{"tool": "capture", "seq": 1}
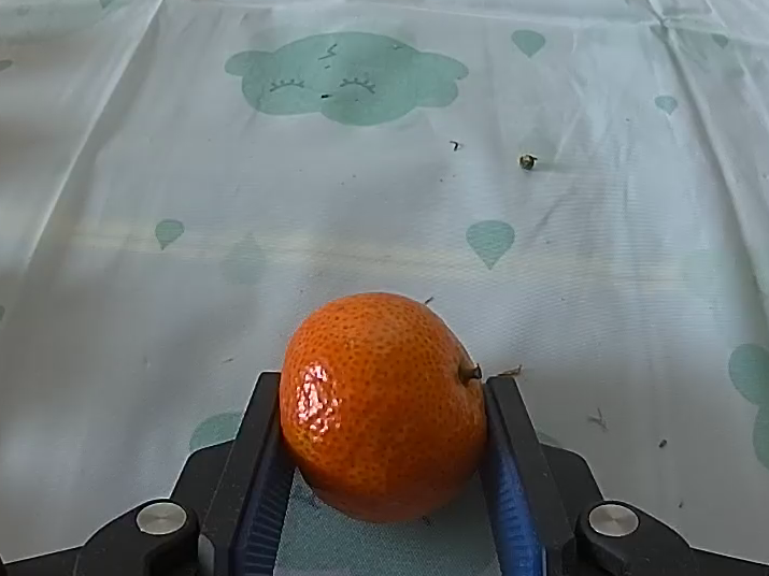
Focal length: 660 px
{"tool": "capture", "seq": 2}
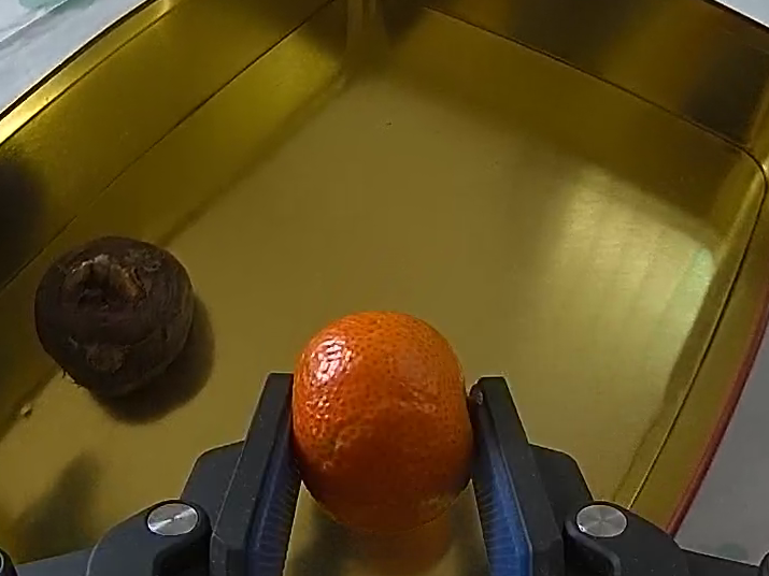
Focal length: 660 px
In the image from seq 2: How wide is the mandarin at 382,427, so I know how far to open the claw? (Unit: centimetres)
2.8
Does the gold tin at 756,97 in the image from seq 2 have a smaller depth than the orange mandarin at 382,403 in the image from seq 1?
no
